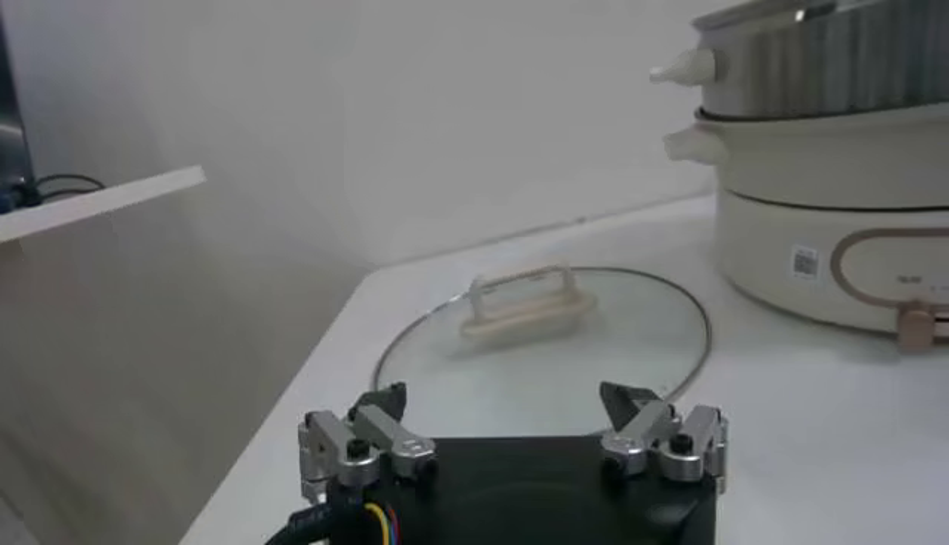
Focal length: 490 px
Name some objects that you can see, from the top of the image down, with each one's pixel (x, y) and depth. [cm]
1. metal steamer pot: [762, 59], 29.9 cm
2. white electric cooker: [823, 126], 27.8 cm
3. white shelf: [22, 222], 34.5 cm
4. glass pot lid: [527, 353], 41.5 cm

